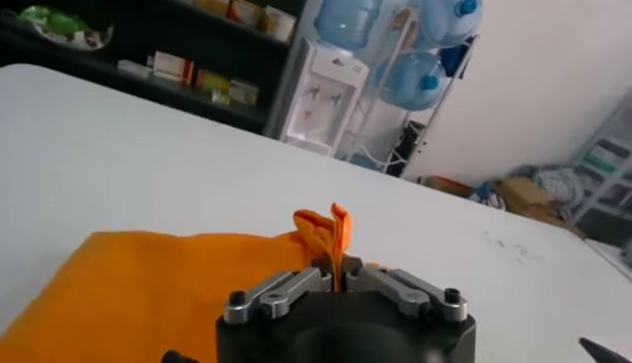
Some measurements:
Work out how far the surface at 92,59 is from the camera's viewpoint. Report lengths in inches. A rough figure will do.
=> 57 in.
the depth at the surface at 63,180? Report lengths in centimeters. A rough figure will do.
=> 34 cm.
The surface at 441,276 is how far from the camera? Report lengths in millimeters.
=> 441 mm.
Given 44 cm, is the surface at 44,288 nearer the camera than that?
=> Yes.
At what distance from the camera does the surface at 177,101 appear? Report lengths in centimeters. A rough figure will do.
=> 174 cm.
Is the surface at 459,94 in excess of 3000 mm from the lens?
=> No.
